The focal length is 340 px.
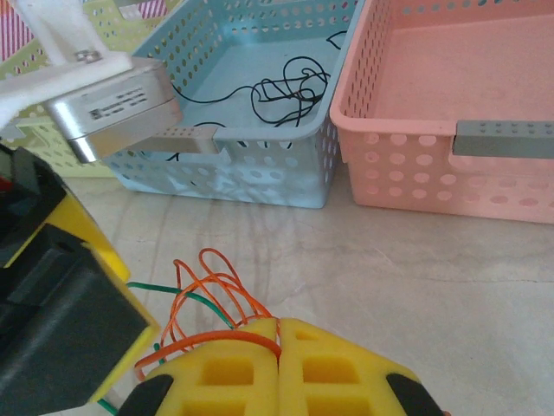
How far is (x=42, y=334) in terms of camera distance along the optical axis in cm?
10.1

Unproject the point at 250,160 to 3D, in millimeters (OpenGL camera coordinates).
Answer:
(-15, 32, -229)

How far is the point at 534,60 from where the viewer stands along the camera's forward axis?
0.990 feet

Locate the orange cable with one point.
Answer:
[215, 299]

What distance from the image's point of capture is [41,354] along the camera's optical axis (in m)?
0.102

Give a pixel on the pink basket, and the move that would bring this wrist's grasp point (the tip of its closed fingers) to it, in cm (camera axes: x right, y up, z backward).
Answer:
(415, 173), offset (8.3, 5.6, -10.8)

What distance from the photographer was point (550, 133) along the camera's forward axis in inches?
5.81

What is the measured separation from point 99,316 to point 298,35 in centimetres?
41.7

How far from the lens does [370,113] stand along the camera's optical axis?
0.296m

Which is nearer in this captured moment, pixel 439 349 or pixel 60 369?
pixel 60 369

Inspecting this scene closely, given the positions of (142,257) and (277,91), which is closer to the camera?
(142,257)

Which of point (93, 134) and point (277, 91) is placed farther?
point (277, 91)

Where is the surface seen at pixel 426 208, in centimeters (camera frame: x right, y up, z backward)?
(10.3, 0.1, -22.7)

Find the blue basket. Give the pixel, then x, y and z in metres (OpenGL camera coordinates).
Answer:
(260, 173), at (-0.008, 0.025, -0.239)

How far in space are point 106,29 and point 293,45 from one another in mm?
299

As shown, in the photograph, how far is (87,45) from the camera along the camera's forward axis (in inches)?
4.88

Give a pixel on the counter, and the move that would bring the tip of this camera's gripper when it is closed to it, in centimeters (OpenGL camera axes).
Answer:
(415, 269), offset (8.7, -0.2, -11.8)

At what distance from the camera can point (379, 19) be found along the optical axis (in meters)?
0.311

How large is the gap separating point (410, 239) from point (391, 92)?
0.165 m

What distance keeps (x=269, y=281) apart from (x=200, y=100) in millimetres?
255

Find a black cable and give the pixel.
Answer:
(286,91)

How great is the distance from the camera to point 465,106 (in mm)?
286
